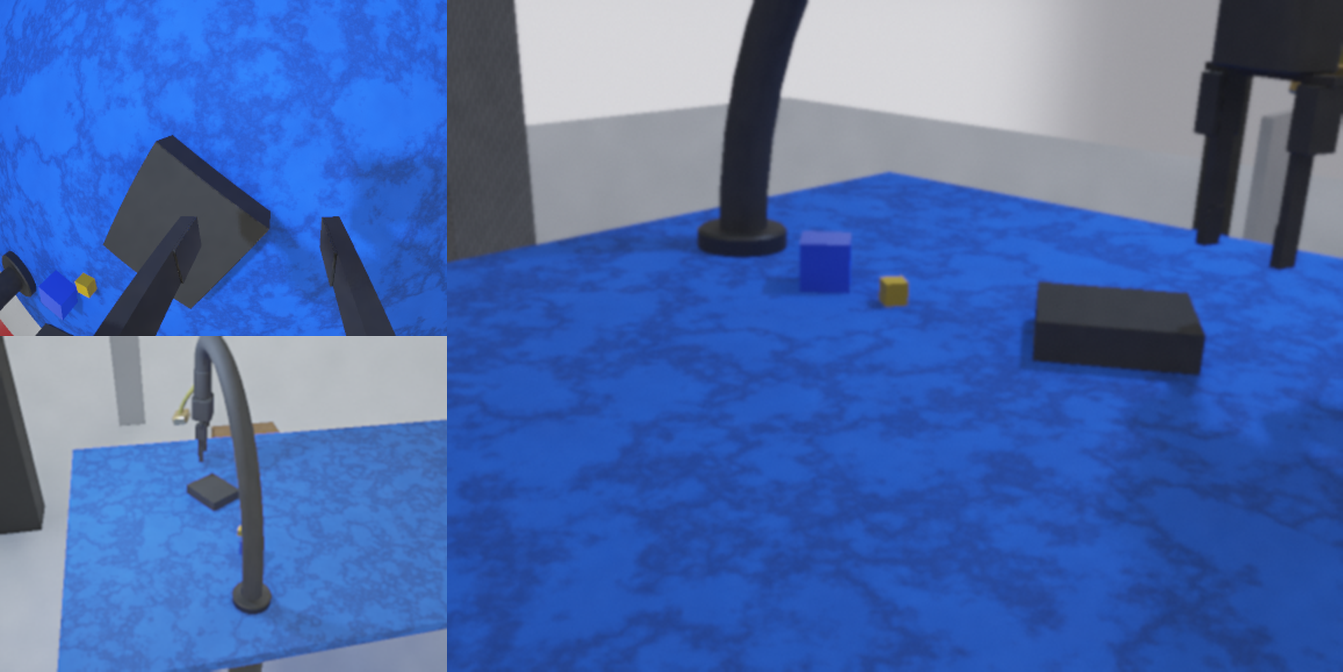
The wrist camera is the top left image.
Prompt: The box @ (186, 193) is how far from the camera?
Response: 18.0 centimetres

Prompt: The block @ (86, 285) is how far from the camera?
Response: 26.7 centimetres

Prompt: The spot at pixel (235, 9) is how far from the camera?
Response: 16.8 centimetres

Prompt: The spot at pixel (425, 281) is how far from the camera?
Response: 19.2 centimetres

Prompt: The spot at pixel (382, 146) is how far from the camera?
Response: 17.0 centimetres

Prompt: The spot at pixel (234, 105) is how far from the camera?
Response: 18.8 centimetres

